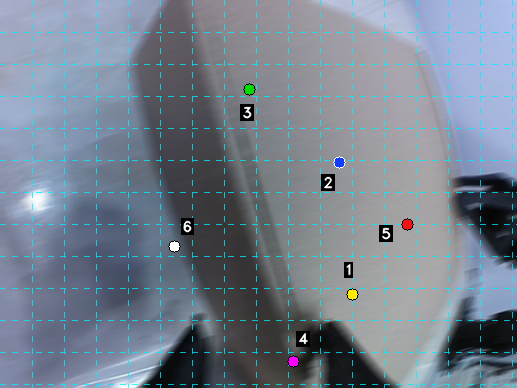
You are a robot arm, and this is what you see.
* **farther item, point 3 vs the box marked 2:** The box marked 2
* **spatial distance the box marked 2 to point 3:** 0.047 meters
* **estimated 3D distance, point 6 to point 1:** 0.081 meters
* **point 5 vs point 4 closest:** Point 4
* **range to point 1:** 0.105 meters
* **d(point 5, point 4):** 0.104 meters
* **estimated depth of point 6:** 0.128 meters
